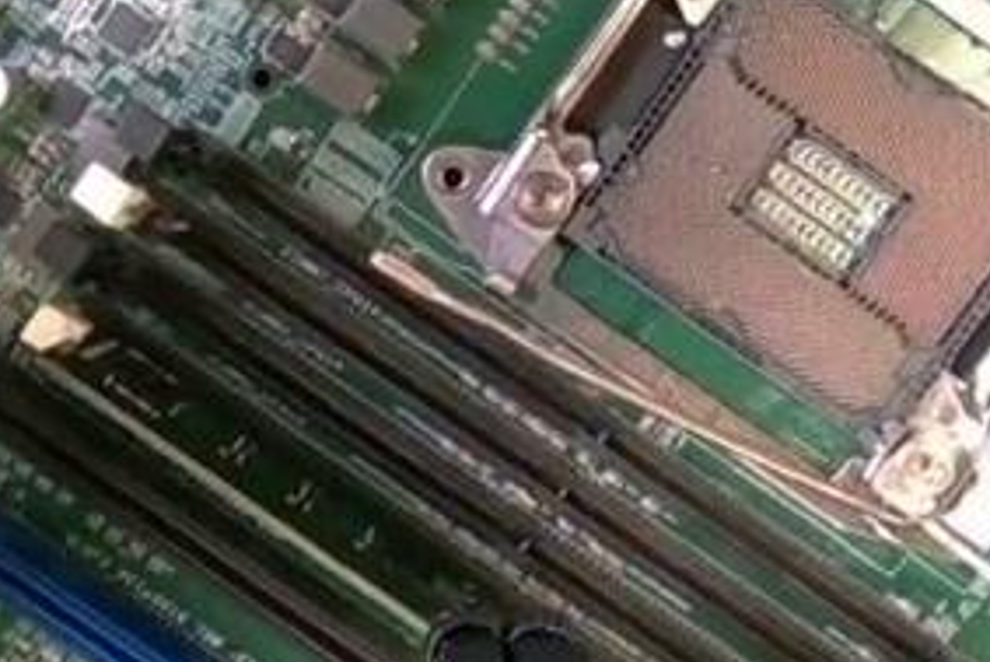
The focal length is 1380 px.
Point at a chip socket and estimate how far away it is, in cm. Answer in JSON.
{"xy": [809, 197], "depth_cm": 20.5}
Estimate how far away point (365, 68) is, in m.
0.202
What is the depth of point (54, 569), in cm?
21.1
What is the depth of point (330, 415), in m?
0.209
